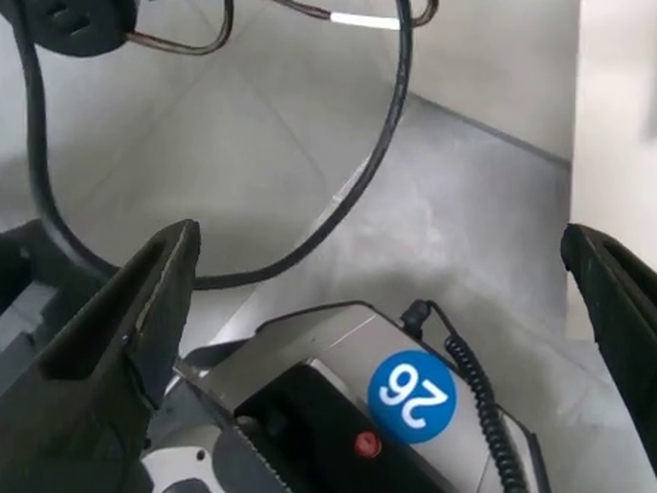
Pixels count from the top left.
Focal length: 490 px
Work out how far pixel (540, 51) is from the camera's viewpoint.
1) 93.9cm 2) 52.7cm
Answer: 2)
Work out how far pixel (175, 436) is from the camera's viewpoint.
1) 20.8cm 2) 37.5cm 3) 67.8cm
Answer: 2)
Work out how far pixel (241, 480) is from the camera's viewpoint.
1) 51.7cm 2) 34.6cm
Answer: 2)
Work out how far pixel (273, 292) is from the camera's viewpoint.
1) 45.6cm 2) 21.7cm 3) 95.6cm 4) 200.5cm
Answer: 3)
Work out how far pixel (212, 361) is from the camera's viewpoint.
1) 45.2cm 2) 64.6cm
Answer: 2)
